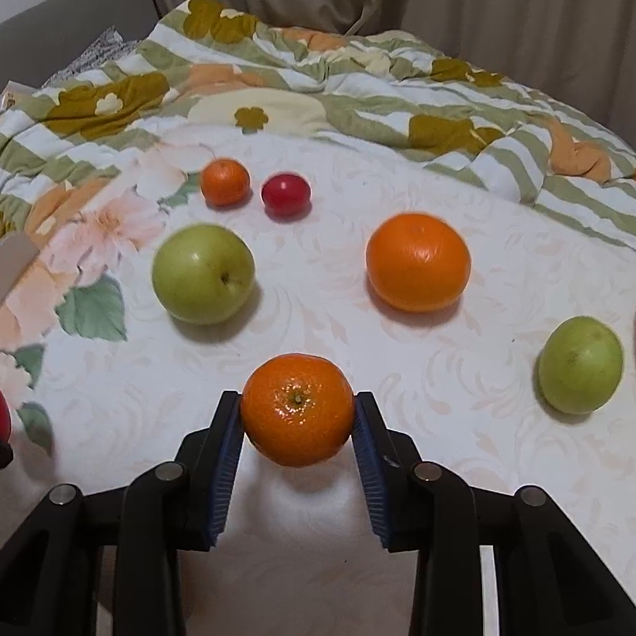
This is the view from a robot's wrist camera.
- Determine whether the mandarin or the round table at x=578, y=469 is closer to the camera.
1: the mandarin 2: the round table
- 1
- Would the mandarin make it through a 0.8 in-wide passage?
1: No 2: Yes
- 1
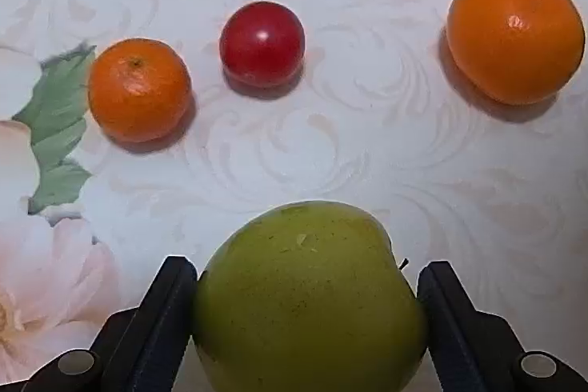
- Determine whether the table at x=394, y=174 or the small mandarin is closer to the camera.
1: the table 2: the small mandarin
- 2
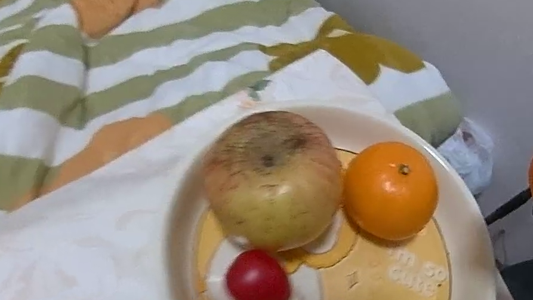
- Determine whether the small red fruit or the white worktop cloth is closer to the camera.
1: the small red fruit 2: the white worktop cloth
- 1
